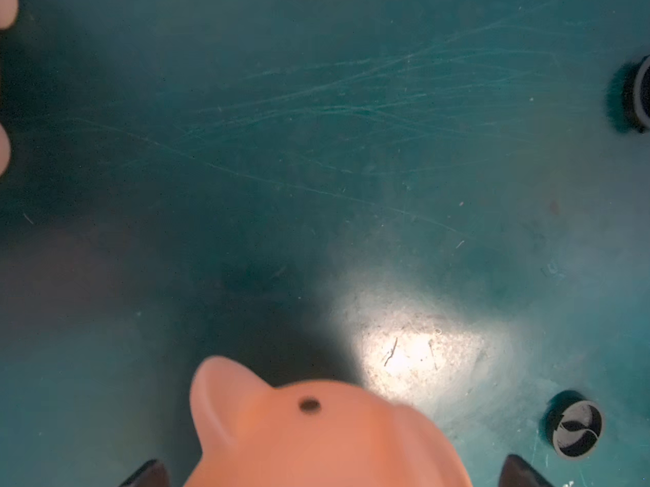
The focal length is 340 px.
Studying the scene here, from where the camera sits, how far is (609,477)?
21.2cm

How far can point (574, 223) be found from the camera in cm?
17.9

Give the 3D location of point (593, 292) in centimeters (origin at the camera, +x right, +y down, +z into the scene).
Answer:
(15.0, 2.6, 18.8)

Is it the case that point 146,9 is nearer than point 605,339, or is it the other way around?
point 146,9

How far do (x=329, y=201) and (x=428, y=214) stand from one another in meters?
0.049

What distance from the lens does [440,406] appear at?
18.0cm

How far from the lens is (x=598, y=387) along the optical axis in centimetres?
19.9

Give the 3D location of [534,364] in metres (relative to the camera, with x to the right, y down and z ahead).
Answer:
(0.117, 0.063, 0.188)

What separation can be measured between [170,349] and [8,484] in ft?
0.283

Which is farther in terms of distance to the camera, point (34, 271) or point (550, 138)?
point (550, 138)

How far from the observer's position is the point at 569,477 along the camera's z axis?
8.07 inches

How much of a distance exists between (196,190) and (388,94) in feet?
0.296

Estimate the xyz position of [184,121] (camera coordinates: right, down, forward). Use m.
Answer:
(-0.055, -0.045, 0.139)

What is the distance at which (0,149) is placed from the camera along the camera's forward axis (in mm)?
123

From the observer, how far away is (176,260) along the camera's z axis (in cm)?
14.5

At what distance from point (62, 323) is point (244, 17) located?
0.136 meters

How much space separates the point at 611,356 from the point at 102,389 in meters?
0.269

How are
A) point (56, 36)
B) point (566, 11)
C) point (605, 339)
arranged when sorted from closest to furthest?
point (56, 36) → point (566, 11) → point (605, 339)

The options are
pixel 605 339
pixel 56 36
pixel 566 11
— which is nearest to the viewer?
pixel 56 36

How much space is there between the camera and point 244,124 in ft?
0.469

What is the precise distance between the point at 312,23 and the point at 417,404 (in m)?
0.175

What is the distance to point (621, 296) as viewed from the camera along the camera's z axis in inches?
7.56

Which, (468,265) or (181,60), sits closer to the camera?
(181,60)
